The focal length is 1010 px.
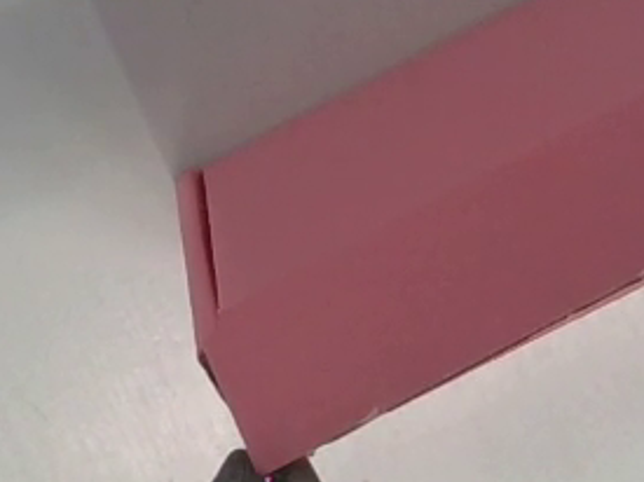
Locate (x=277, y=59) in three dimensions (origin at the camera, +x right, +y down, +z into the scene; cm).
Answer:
(-1.0, -3.7, 21.2)

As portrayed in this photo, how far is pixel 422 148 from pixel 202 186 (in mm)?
63

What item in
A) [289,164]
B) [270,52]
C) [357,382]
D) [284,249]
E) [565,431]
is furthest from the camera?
[565,431]

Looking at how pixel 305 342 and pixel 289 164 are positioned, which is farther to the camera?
pixel 289 164

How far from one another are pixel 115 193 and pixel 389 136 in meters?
0.068

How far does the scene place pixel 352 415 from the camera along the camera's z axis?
12.8 centimetres

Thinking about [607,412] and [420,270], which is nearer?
[420,270]

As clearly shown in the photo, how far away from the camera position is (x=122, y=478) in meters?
0.235

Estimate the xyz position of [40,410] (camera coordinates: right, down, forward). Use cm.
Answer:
(-6.5, 3.9, 22.7)

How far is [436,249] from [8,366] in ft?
0.409

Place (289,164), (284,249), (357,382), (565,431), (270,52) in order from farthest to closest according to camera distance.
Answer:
(565,431) > (270,52) > (289,164) > (284,249) > (357,382)

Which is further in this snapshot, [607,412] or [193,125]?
[607,412]

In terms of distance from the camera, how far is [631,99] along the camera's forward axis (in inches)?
5.56

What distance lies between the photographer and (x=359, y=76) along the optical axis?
0.707 ft

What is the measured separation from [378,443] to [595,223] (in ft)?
0.405

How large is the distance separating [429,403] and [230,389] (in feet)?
0.372

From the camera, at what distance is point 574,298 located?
0.418 ft

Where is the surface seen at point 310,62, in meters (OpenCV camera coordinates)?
(-0.003, -0.037, 0.213)

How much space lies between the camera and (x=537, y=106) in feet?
0.511

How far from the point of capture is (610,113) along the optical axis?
0.462 feet

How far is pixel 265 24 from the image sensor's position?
0.210 m

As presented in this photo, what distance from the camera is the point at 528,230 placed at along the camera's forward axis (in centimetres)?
13.4

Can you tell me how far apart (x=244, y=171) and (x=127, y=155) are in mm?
29
